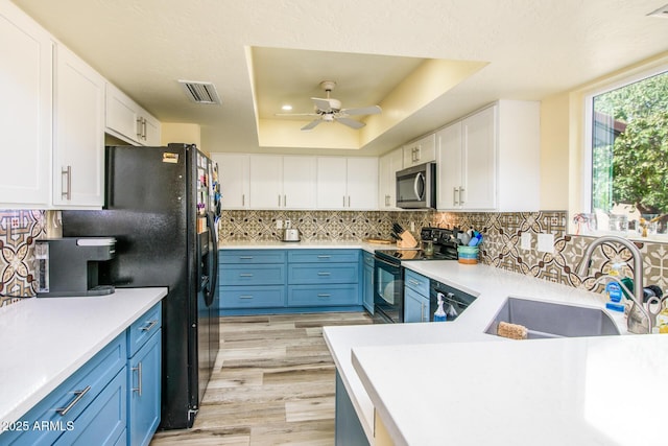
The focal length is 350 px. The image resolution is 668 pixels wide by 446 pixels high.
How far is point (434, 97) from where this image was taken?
7.83ft

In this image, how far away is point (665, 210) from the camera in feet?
5.48

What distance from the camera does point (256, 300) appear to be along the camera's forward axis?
13.8ft

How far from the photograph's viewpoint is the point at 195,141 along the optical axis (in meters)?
3.09

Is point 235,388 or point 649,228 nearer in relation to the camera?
point 649,228

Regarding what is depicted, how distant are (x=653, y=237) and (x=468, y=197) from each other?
1155 mm

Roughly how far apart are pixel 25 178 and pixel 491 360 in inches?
67.0

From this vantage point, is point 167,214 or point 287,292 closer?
point 167,214

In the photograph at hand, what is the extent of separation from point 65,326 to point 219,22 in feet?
4.49

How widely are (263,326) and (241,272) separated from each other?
71 centimetres

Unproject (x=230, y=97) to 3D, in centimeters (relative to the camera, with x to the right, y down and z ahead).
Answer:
(-71, -85, 237)

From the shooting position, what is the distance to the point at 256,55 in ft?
8.38

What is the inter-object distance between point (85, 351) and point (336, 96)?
3002mm

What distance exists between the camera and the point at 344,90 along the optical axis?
130 inches

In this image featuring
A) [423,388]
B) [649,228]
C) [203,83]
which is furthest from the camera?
[203,83]

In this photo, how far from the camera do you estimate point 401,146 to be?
396 centimetres

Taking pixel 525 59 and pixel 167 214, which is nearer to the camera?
pixel 525 59

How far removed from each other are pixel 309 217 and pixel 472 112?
281 cm

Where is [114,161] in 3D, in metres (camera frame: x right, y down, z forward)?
(-1.28, -0.36, 2.03)

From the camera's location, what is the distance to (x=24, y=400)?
86 centimetres

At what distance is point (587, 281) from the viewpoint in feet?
6.61

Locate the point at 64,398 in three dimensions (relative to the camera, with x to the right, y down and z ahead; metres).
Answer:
(-0.83, 0.54, 1.07)

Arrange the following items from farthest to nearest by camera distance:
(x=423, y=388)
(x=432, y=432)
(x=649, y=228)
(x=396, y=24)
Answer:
(x=649, y=228), (x=396, y=24), (x=423, y=388), (x=432, y=432)
